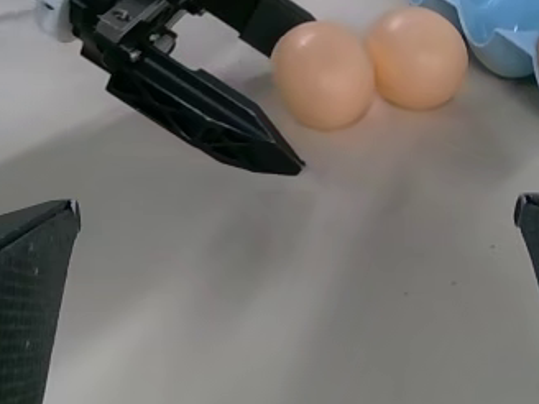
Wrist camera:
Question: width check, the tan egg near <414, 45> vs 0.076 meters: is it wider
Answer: No.

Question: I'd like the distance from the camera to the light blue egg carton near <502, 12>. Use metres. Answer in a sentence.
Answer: Looking through the camera, the light blue egg carton near <502, 12> is about 0.303 meters away.

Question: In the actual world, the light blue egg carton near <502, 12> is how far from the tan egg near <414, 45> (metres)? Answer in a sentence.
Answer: The Euclidean distance from the light blue egg carton near <502, 12> to the tan egg near <414, 45> measures 0.065 meters.

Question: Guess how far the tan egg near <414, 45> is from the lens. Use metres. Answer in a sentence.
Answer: In camera coordinates, the tan egg near <414, 45> has a depth of 0.268 meters.

